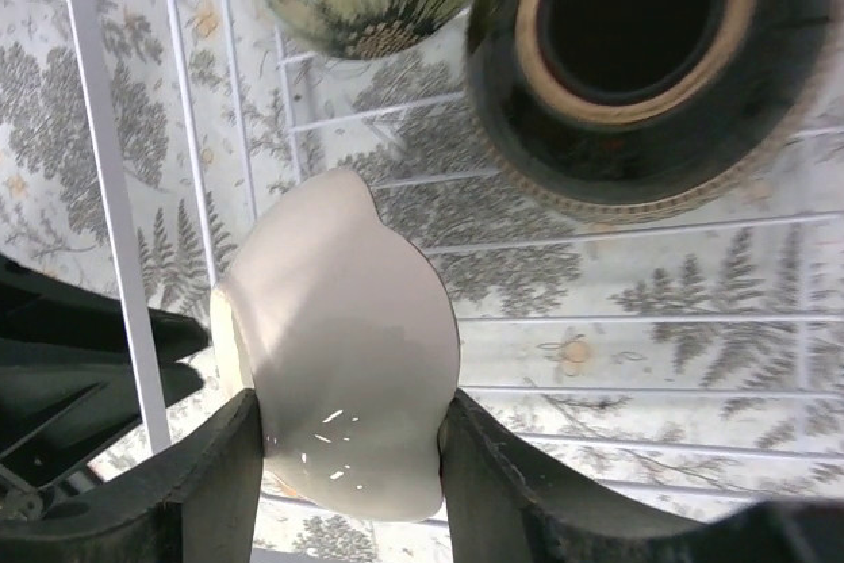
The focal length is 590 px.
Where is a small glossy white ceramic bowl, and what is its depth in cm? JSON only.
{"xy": [332, 311], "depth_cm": 13.3}
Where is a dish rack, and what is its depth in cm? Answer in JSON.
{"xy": [686, 352], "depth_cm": 23.5}
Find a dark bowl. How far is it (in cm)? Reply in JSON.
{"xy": [643, 95], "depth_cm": 15.0}
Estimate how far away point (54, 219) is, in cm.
37.6
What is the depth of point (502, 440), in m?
0.105
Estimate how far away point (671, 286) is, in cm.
23.2
